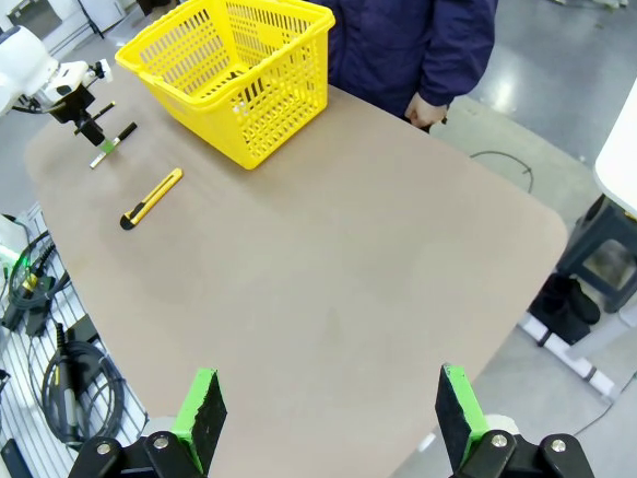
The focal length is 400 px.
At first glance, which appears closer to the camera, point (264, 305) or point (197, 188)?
point (264, 305)

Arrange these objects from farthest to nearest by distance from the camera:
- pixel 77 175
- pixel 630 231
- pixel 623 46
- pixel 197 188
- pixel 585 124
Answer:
1. pixel 623 46
2. pixel 585 124
3. pixel 630 231
4. pixel 77 175
5. pixel 197 188

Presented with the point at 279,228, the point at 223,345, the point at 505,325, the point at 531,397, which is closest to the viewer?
the point at 505,325

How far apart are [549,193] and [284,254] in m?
1.466

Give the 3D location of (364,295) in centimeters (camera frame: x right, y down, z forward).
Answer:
(5.9, 7.2, 50.3)

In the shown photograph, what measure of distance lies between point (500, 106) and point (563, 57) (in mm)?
754

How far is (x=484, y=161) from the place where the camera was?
1.676 m

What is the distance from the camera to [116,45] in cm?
302.0

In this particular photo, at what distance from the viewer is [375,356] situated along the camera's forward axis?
0.462m

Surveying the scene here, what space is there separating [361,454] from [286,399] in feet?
0.367

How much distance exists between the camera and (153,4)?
191.4cm

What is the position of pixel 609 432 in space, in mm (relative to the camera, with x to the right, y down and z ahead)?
(1025, 672, 1010)

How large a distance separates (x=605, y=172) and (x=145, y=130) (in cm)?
88.6

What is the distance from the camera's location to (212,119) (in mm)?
530

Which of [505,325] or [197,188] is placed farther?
[197,188]

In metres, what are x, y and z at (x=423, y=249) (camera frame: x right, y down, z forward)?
(0.139, 0.014, 0.518)

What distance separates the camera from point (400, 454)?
39.8 cm

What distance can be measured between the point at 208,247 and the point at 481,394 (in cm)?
107.0

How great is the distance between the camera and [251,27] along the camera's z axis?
26.93 inches

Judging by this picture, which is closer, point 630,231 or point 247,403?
point 247,403

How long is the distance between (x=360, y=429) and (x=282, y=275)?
22.9 centimetres

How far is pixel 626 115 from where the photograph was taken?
0.584 m

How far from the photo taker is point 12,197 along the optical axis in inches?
91.08
